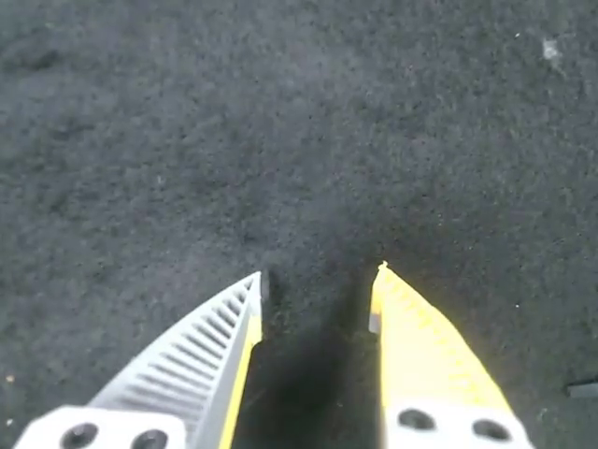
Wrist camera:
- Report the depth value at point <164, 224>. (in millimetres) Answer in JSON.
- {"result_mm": 123}
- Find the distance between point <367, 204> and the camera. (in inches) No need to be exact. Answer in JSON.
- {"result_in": 5}
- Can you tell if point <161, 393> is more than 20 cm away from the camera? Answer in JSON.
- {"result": false}
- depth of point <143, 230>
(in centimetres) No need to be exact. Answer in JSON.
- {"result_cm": 12}
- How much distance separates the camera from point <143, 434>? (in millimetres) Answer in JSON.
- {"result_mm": 68}
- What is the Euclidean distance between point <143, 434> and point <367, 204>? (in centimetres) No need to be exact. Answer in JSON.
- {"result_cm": 9}
